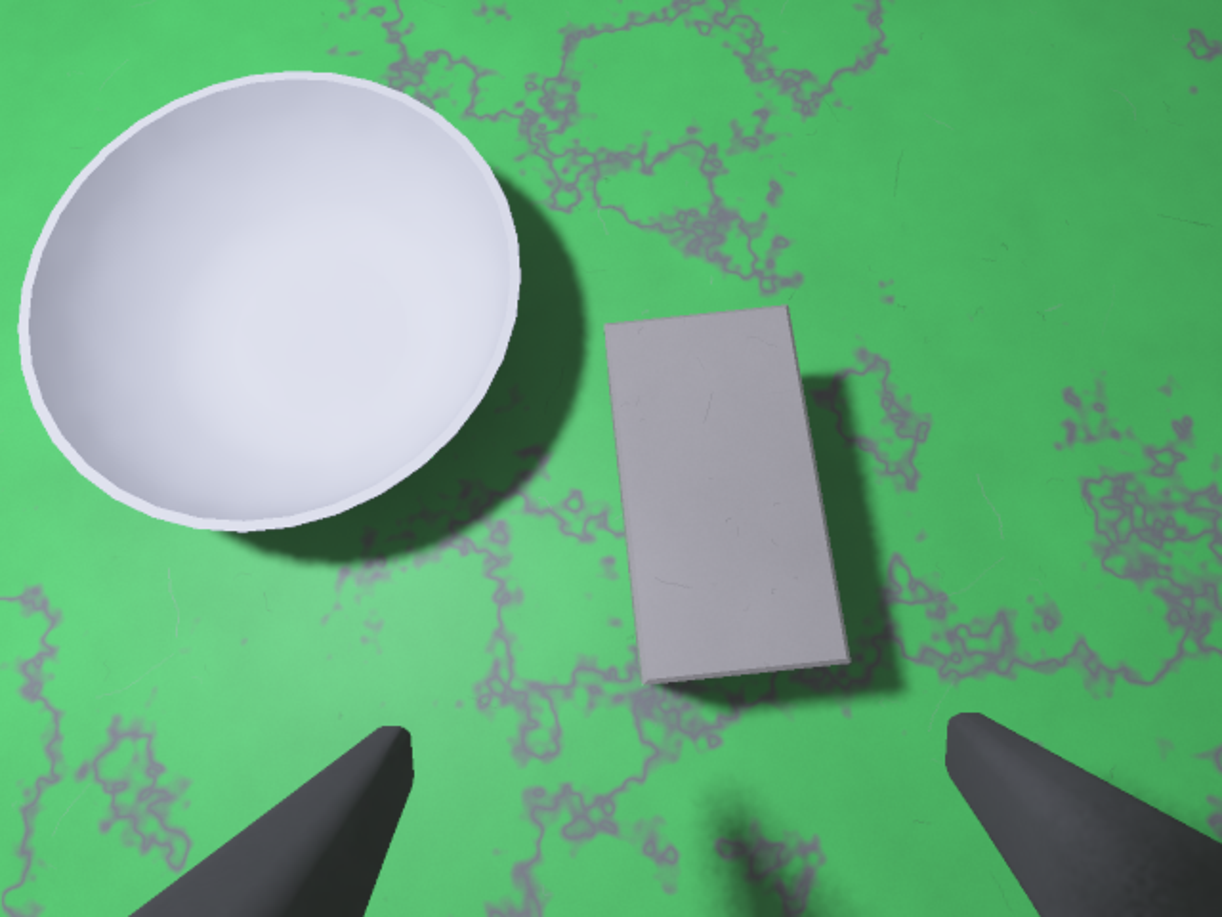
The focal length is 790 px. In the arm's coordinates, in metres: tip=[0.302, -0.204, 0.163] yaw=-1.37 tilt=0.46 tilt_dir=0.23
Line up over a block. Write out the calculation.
Block: pixel (720, 497)
Going straight down, the gripper lands at: (653, 705)
Offset right in the picture ≈ 0.018 m
Offset up in the picture ≈ 0.054 m
Picture right, in the arm's axes = (cos(yaw), sin(yaw)) = (cos(-1.37), sin(-1.37)) = (0.199, -0.980)
Picture up, in the arm's axes = (-sin(yaw), cos(yaw)) = (0.980, 0.199)
Move = offset right × picture right + offset up × picture up = 0.018 × (0.199, -0.980) + 0.054 × (0.980, 0.199) = (0.057, -0.007) m
Target = tip + move = (0.302, -0.204) + (0.057, -0.007) = (0.359, -0.211) m
Length of the move = √(0.057² + (-0.007)²) = 0.057 m
Lined up already (within 0.02 m)? 0.057 ≥ 0.02, so no
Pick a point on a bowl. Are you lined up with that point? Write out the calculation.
Bowl: pixel (270, 300)
Going straight down, the gripper lands at: (653, 705)
Offset right in the picture ≈ -0.131 m
Offset up in the picture ≈ 0.140 m
Picture right, in the arm's axes = (cos(yaw), sin(yaw)) = (cos(-1.37), sin(-1.37)) = (0.199, -0.980)
Picture up, in the arm's axes = (-sin(yaw), cos(yaw)) = (0.980, 0.199)
Move = offset right × picture right + offset up × picture up = -0.131 × (0.199, -0.980) + 0.140 × (0.980, 0.199) = (0.111, 0.156) m
Target = tip + move = (0.302, -0.204) + (0.111, 0.156) = (0.413, -0.048) m
Length of the move = √(0.111² + 0.156²) = 0.191 m
Lined up (within 0.02 m)? 0.191 ≥ 0.02, so no
